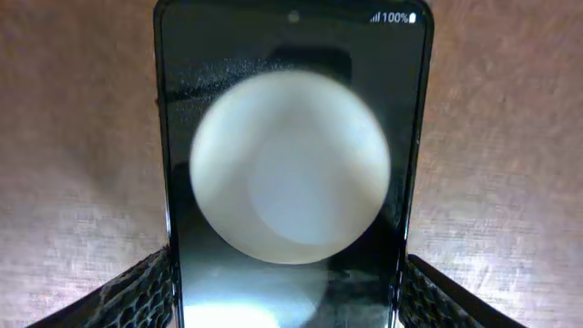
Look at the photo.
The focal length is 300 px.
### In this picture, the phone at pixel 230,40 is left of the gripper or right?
Left

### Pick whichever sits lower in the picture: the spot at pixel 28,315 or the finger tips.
The spot at pixel 28,315

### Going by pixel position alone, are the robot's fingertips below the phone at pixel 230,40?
Yes

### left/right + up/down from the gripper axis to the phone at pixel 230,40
Left: 1.6 cm; up: 6.7 cm

